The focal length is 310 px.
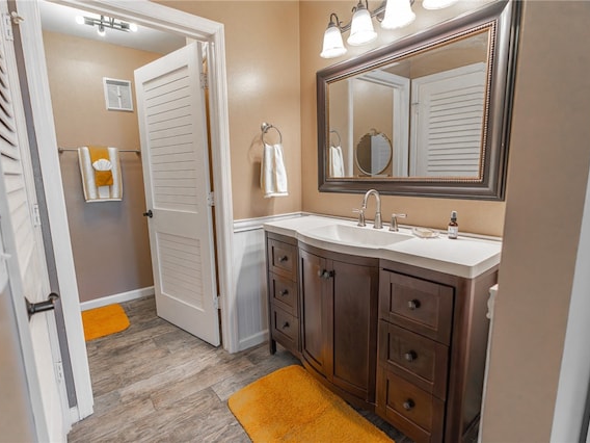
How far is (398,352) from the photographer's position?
1347 millimetres

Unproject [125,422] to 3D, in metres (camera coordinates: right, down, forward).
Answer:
(-0.90, 1.06, 1.58)

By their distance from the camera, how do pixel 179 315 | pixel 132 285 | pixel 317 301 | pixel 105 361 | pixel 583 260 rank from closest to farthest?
pixel 583 260 → pixel 317 301 → pixel 105 361 → pixel 179 315 → pixel 132 285

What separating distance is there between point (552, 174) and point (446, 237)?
34.2 inches

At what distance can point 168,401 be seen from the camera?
1724 mm

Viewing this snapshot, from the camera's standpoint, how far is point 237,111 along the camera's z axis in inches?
80.2

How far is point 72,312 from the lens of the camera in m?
1.52

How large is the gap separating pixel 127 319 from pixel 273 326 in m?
1.46

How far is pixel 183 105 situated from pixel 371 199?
55.7 inches

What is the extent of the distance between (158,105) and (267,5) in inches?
40.8

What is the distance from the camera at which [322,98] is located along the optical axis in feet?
7.19

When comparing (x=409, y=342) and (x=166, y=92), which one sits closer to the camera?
(x=409, y=342)

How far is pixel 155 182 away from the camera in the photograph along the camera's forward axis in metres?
2.42

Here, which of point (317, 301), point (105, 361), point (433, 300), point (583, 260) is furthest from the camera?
point (105, 361)

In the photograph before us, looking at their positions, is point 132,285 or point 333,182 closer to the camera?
point 333,182

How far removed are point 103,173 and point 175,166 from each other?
93cm

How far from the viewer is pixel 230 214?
2.04 m

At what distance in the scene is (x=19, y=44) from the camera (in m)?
1.28

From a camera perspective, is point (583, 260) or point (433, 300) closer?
point (583, 260)

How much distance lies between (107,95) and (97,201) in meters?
0.97

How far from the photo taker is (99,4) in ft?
4.77

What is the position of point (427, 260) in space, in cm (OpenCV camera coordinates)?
(51, 15, 120)

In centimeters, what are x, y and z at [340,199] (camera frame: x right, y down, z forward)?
(32, -16, 221)
